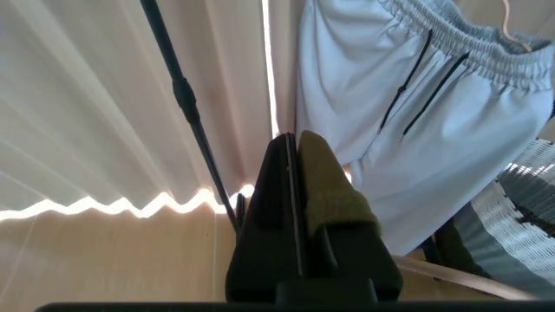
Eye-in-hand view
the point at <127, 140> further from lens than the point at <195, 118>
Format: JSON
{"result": true}
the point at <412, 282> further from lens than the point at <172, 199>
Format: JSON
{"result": false}
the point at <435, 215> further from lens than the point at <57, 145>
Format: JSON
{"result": false}
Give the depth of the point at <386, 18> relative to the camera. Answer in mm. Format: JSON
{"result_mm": 418}
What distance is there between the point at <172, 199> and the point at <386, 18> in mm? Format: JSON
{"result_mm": 1201}
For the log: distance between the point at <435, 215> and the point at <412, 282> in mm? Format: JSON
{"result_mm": 712}
